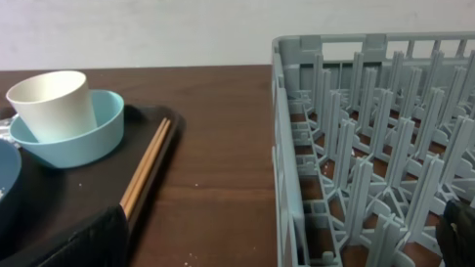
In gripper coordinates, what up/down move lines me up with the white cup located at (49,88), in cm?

Go 5.1 cm down.

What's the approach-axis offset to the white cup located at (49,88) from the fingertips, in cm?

Looks like 26.7 cm.

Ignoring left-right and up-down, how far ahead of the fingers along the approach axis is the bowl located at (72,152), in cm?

Looks like 22.3 cm.

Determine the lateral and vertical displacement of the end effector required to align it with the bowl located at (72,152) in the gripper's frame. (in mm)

Move the gripper 225 mm left and 109 mm down.

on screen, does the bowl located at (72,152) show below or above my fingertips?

The bowl located at (72,152) appears above the fingertips in the image.

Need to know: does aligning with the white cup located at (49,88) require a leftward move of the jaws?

Yes.

